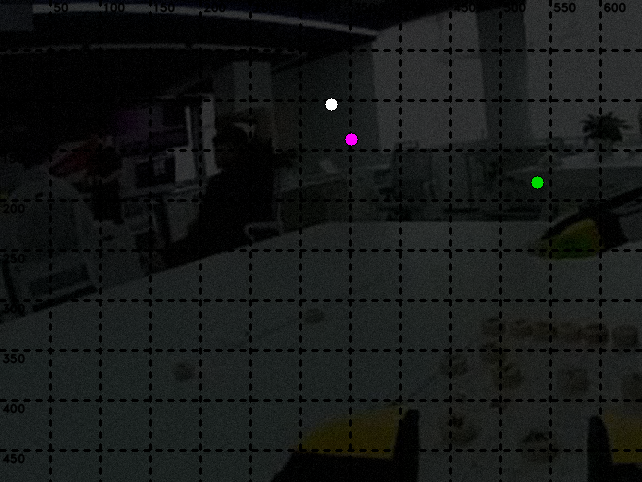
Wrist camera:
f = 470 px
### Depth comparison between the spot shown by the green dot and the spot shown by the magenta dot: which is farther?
spot shown by the magenta dot

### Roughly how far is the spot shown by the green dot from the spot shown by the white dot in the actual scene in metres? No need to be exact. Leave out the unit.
4.7

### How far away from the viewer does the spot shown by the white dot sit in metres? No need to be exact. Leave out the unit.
6.6

